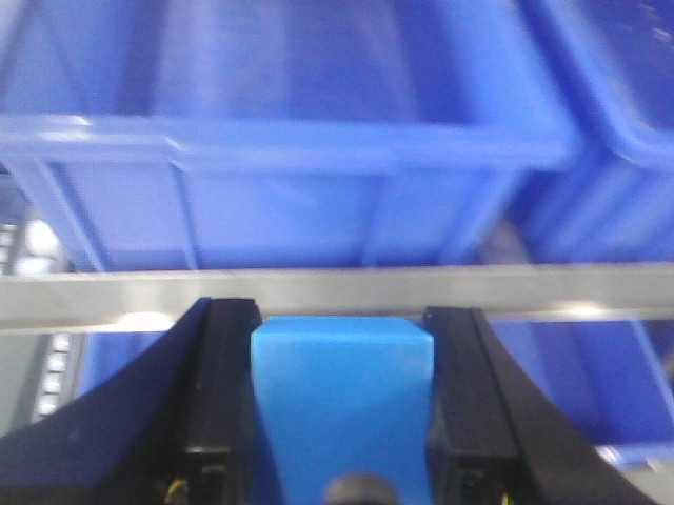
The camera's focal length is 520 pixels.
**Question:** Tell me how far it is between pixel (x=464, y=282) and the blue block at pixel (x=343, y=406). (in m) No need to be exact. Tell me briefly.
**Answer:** From pixel (x=464, y=282) to the blue block at pixel (x=343, y=406) it is 0.37 m.

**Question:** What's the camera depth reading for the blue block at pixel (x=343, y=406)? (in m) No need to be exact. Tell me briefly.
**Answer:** The range from the camera to the blue block at pixel (x=343, y=406) is 0.10 m.

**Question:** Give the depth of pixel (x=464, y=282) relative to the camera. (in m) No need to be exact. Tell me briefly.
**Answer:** The camera sees pixel (x=464, y=282) at a depth of 0.45 m.

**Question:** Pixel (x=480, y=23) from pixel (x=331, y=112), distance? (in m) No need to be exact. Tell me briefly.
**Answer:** In the real scene, pixel (x=480, y=23) and pixel (x=331, y=112) are separated by 0.17 m, point to point.

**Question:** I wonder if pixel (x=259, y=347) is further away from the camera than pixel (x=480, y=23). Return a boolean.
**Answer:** false

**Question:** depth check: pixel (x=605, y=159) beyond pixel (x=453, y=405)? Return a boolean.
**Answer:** true

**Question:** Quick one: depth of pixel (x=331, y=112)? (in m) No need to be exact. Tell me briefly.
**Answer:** In camera coordinates, pixel (x=331, y=112) has a depth of 0.54 m.

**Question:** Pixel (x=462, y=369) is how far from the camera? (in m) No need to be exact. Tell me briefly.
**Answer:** From where the picture was taken, pixel (x=462, y=369) is about 0.09 m away.

